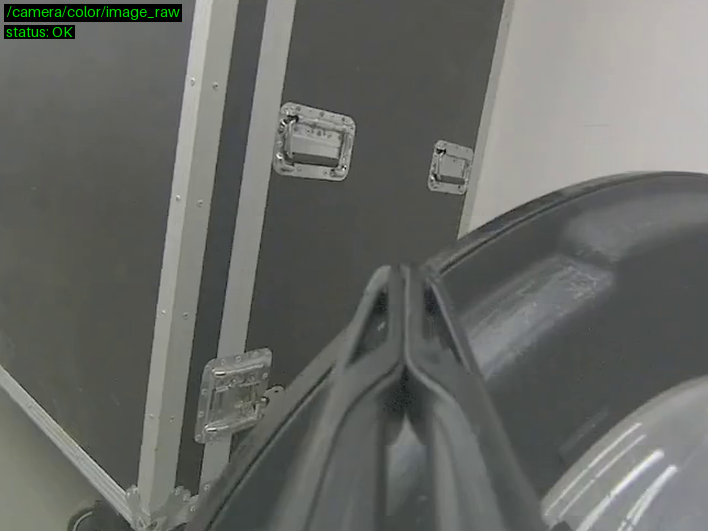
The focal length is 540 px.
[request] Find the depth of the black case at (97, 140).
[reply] Around 84.4 cm.
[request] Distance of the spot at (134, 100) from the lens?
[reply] Around 76.8 cm.
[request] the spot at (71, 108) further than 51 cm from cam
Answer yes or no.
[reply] Yes.
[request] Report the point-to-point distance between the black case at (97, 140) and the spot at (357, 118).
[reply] Around 39.5 cm.
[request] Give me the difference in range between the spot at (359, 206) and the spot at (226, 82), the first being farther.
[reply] Around 24.8 cm.
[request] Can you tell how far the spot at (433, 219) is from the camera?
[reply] Around 111.6 cm.
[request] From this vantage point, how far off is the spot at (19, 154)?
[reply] Around 104.6 cm.
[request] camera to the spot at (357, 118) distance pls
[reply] Around 87.4 cm.
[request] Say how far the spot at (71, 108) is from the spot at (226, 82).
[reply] Around 35.9 cm.
